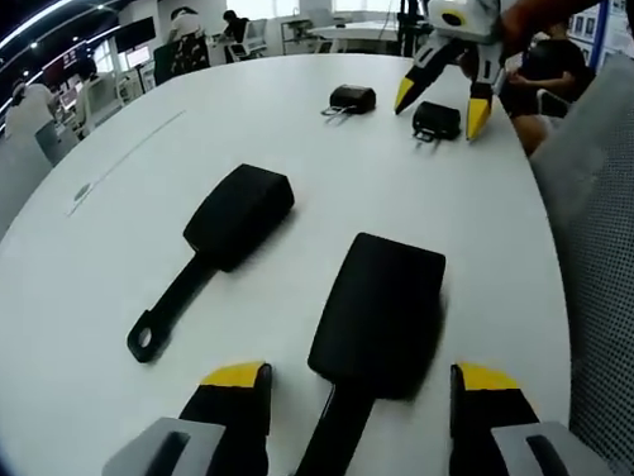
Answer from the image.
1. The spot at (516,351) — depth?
Roughly 106 mm.
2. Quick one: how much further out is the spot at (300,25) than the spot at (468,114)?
Roughly 2939 mm.
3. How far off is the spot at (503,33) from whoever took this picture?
Roughly 181 mm.
